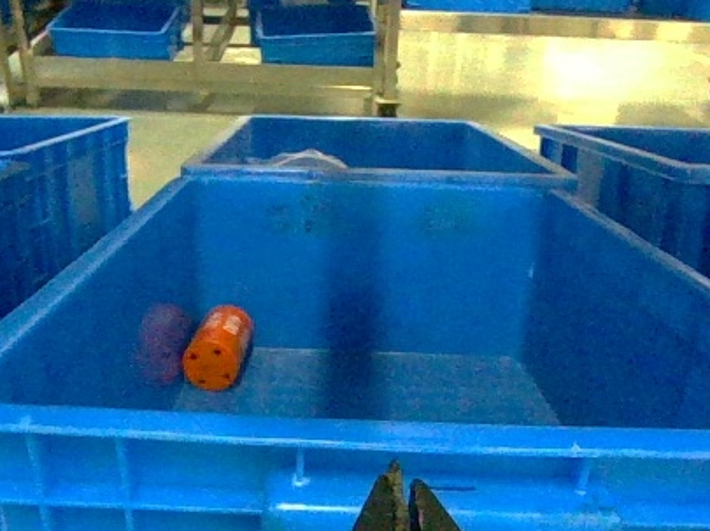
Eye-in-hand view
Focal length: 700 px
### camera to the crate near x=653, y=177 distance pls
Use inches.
26.9 inches.

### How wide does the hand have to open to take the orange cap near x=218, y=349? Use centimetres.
4.3 centimetres.

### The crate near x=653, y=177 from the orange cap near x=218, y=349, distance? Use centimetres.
46.1 centimetres.

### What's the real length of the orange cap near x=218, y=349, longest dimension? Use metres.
0.074 metres.

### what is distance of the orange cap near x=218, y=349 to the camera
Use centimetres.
53.9 centimetres.

